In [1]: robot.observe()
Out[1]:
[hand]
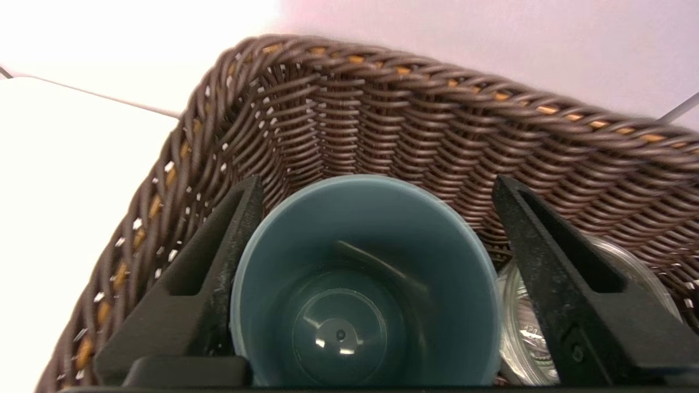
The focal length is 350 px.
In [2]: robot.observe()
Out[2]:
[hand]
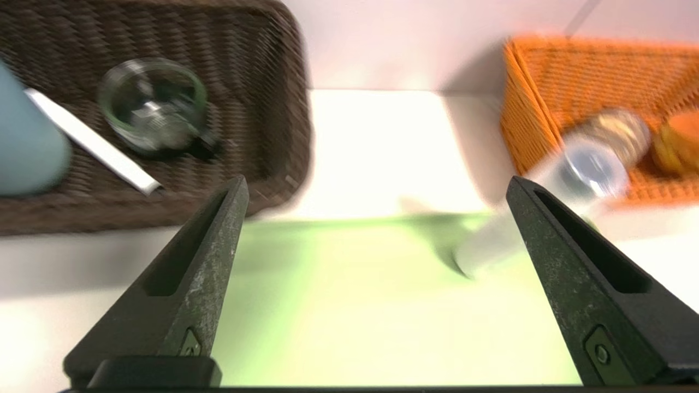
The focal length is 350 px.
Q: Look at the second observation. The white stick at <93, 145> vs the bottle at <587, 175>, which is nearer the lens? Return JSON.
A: {"value": "bottle"}
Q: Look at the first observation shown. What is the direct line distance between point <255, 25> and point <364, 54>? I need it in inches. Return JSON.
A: {"value_in": 2.5}
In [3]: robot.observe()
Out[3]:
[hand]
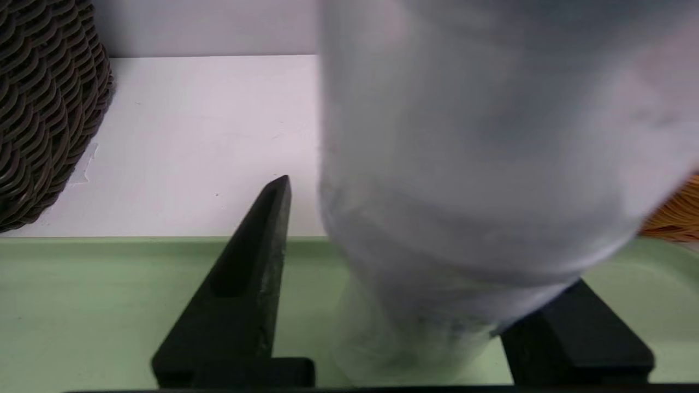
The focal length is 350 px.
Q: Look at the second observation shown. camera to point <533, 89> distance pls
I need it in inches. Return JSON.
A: {"value_in": 13.2}
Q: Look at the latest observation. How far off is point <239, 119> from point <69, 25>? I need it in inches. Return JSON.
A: {"value_in": 3.8}
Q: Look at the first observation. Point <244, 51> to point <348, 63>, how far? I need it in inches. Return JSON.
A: {"value_in": 1.8}
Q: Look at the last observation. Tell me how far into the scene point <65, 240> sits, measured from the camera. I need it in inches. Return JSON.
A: {"value_in": 6.3}
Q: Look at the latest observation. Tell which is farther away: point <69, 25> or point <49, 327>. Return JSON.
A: {"value": "point <69, 25>"}
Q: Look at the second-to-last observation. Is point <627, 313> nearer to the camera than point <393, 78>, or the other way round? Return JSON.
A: {"value": "point <627, 313>"}
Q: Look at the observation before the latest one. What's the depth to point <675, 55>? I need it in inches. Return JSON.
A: {"value_in": 15.3}
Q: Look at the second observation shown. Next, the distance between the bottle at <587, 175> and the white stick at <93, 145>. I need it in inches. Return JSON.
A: {"value_in": 14.6}
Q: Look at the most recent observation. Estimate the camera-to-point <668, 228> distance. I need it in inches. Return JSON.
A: {"value_in": 6.1}
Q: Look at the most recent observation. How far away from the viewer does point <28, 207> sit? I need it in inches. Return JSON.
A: {"value_in": 6.7}
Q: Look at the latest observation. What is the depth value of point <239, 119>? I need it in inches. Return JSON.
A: {"value_in": 8.7}
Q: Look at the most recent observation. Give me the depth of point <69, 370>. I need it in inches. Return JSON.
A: {"value_in": 5.4}
